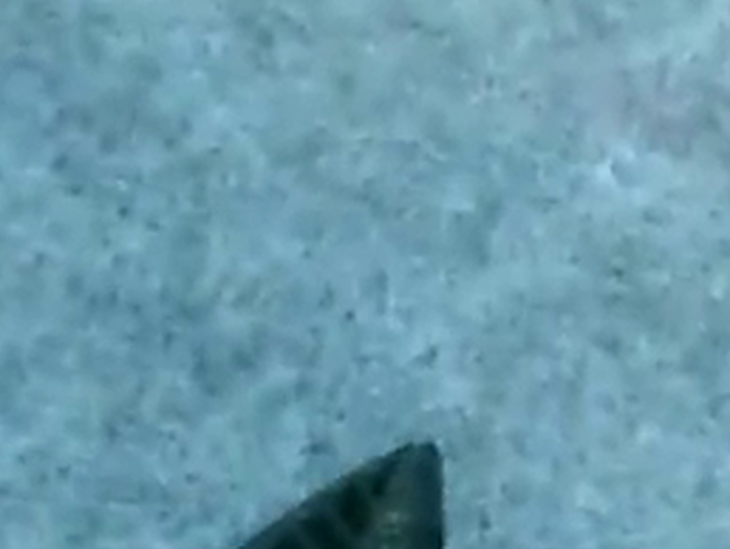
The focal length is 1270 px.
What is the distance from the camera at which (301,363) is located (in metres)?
0.124

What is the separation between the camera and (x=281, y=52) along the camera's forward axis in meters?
0.125

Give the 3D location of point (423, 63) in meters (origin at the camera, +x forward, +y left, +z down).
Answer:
(0.124, -0.006, -0.020)

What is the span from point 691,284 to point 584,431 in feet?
0.058

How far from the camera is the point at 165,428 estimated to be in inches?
4.93

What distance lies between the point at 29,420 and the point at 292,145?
3.5 cm

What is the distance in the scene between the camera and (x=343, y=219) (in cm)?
12.4

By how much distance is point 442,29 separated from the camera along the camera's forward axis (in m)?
0.124

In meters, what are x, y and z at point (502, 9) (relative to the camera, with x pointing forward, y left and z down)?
(0.123, -0.013, -0.026)

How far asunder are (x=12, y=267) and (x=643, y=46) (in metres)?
0.064

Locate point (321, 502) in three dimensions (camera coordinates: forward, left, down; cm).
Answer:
(11.7, 0.4, 2.0)

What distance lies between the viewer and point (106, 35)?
0.125 m

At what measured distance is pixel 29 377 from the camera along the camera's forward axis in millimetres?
126

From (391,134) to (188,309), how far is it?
1.00 inches

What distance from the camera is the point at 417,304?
0.406 feet

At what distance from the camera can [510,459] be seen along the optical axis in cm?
12.3
